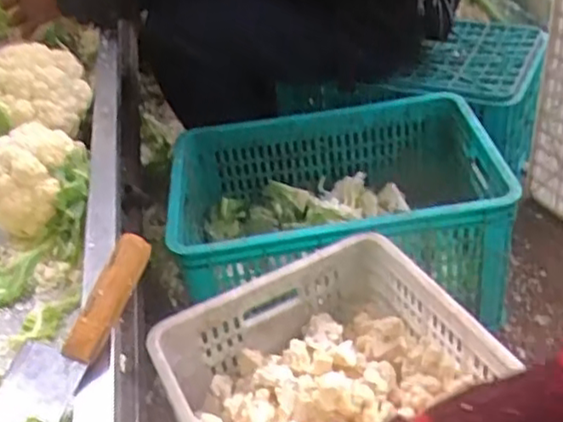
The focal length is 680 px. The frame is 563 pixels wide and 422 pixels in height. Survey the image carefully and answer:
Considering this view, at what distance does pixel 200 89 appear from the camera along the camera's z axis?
129.2cm

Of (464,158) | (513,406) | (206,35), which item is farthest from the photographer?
(464,158)

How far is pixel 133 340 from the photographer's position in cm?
85.6

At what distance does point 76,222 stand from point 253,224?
55.9 centimetres

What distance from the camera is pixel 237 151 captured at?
126.7 cm

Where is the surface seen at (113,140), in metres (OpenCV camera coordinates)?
(-0.217, -0.091, 0.881)

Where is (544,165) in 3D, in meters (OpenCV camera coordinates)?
(0.604, -0.105, 1.550)

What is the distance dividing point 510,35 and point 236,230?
0.750 m

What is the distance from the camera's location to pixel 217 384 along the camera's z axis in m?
0.936

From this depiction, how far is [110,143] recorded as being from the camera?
34.34 inches

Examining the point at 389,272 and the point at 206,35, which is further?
the point at 206,35

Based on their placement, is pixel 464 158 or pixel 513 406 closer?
pixel 513 406

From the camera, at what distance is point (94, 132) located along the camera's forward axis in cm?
89.1

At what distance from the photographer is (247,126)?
1218 mm

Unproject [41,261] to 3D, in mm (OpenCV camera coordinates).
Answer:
(-275, 58, 788)

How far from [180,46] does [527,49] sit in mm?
697

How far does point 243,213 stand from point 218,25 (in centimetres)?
35.1

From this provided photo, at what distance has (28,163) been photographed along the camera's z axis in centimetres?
78.7

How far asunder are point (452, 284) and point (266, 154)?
43.2cm

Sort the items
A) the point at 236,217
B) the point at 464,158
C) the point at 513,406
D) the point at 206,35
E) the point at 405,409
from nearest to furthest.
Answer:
the point at 513,406 → the point at 405,409 → the point at 206,35 → the point at 236,217 → the point at 464,158

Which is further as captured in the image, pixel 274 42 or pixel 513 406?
pixel 274 42

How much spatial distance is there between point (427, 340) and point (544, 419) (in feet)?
1.882

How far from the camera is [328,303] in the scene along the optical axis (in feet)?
3.191
